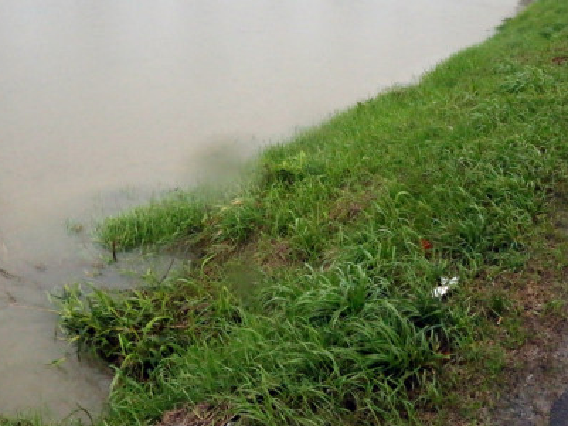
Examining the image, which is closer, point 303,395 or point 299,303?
point 303,395

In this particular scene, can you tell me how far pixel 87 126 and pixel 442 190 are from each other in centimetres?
472

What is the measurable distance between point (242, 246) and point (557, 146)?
2252mm

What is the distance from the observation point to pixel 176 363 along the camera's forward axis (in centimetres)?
320

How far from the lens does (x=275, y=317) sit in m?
3.10

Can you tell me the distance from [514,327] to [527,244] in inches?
29.9

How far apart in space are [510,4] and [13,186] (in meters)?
13.6

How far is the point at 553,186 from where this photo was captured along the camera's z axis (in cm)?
388

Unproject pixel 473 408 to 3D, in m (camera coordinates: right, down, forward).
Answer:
(0.68, 0.71, 2.32)

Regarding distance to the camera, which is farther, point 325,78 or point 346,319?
point 325,78

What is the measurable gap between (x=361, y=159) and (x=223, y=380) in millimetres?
2544

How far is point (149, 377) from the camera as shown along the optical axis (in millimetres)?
3265

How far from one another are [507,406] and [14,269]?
135 inches

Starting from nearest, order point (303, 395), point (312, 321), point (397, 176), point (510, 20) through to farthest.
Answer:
point (303, 395), point (312, 321), point (397, 176), point (510, 20)

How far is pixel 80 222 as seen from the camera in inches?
201

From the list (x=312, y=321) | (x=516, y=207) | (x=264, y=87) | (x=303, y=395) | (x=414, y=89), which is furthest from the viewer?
(x=264, y=87)

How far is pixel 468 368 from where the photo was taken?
2508 millimetres

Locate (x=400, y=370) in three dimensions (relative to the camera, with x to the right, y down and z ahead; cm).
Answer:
(46, 62, 255)

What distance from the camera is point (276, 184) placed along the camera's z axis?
4906mm

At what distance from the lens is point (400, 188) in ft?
13.4

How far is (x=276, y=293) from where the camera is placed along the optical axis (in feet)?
11.2

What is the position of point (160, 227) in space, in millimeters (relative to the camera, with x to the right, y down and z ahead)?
(-845, 97, 4641)

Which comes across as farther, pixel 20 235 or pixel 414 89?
pixel 414 89
